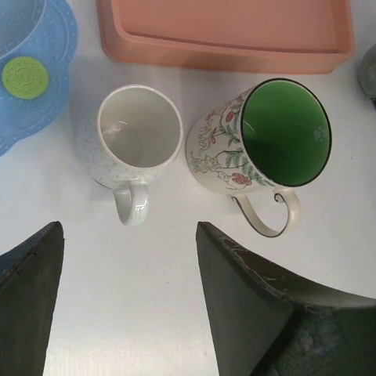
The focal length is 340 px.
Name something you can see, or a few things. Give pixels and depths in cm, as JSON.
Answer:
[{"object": "green disc", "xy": [25, 76], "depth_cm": 31.7}, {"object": "cream mug", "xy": [131, 133], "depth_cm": 36.3}, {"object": "green-lined mug", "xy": [278, 133], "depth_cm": 38.8}]

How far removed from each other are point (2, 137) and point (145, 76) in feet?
0.577

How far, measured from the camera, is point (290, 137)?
0.376 meters

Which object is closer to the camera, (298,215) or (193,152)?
(298,215)

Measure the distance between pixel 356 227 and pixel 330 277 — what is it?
0.084 meters

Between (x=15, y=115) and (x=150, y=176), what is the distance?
0.154 metres

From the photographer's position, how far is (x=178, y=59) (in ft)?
1.283

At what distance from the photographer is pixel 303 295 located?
0.073m

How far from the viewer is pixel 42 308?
106mm

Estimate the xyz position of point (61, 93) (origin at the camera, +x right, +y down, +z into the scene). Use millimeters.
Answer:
(-130, -97, 329)

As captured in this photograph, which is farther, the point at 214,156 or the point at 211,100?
the point at 211,100

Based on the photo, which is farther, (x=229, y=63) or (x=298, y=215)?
(x=229, y=63)

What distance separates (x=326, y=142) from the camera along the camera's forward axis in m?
0.345

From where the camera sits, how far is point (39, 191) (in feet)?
1.062

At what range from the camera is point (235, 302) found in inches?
3.77

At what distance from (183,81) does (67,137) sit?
0.158m

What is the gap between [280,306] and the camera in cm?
6.8

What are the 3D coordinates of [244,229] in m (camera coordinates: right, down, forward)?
(0.067, 0.050, 0.426)
